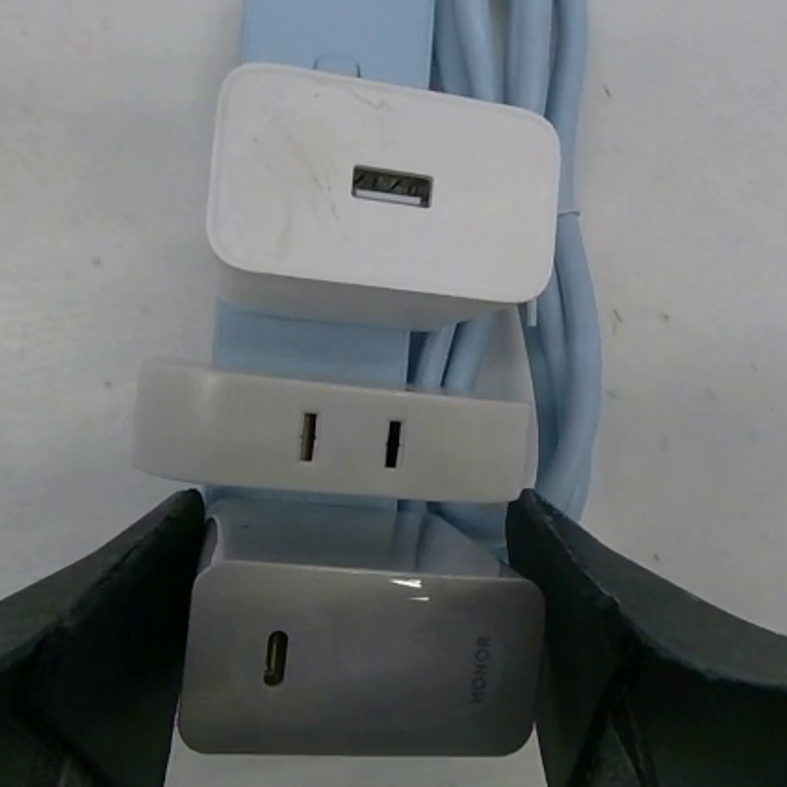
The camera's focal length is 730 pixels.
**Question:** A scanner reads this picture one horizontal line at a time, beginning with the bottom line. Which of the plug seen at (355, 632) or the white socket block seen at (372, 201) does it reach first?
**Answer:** the plug

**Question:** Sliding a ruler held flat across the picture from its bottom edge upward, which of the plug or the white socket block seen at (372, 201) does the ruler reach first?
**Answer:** the plug

